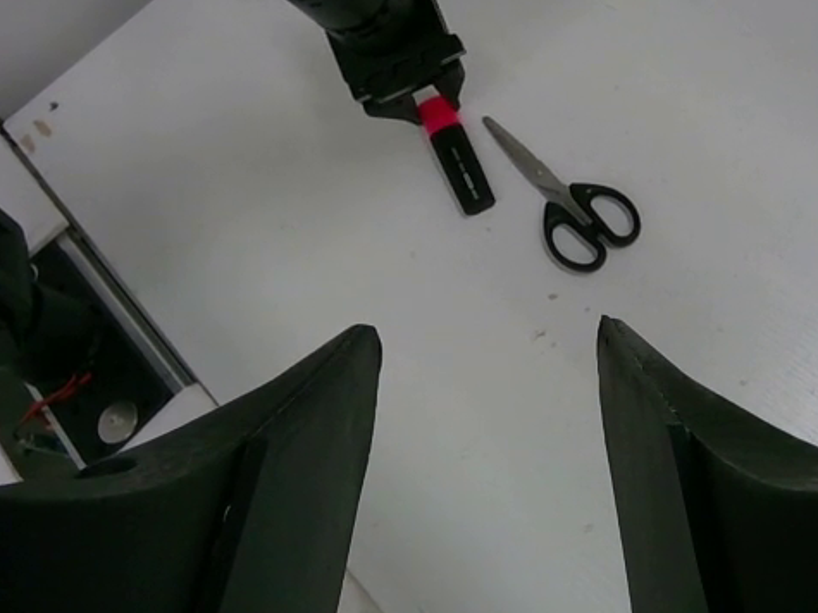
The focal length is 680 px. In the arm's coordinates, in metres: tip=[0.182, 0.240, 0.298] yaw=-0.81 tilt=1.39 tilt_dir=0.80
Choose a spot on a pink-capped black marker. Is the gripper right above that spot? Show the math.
Pink-capped black marker: at (441, 121)
Going straight down, the gripper lands at: (603, 515)
Gap right in the image ≈ -0.095 m
Gap up in the image ≈ 0.270 m
Image right, in the arm's axes = (cos(yaw), sin(yaw)) = (cos(-0.81), sin(-0.81)) = (0.689, -0.724)
Image up, in the arm's axes = (-sin(yaw), cos(yaw)) = (0.724, 0.689)
Move = gap right * image right + gap up * image up = -0.095 * (0.689, -0.724) + 0.270 * (0.724, 0.689) = (0.130, 0.255) m
Target = tip + move = (0.182, 0.240) + (0.130, 0.255) = (0.312, 0.495) m
Distance to move = sqrt(0.130^2 + 0.255^2) = 0.286 m
Lined up (within 0.02 m)? 0.286 >= 0.02, so no
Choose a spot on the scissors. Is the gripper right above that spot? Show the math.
Scissors: at (570, 212)
Going straight down, the gripper lands at: (603, 515)
Gap right in the image ≈ -0.007 m
Gap up in the image ≈ 0.194 m
Image right, in the arm's axes = (cos(yaw), sin(yaw)) = (cos(-0.81), sin(-0.81)) = (0.689, -0.724)
Image up, in the arm's axes = (-sin(yaw), cos(yaw)) = (0.724, 0.689)
Move = gap right * image right + gap up * image up = -0.007 * (0.689, -0.724) + 0.194 * (0.724, 0.689) = (0.136, 0.139) m
Target = tip + move = (0.182, 0.240) + (0.136, 0.139) = (0.318, 0.379) m
Distance to move = sqrt(0.136^2 + 0.139^2) = 0.194 m
Lined up (within 0.02 m)? 0.194 >= 0.02, so no
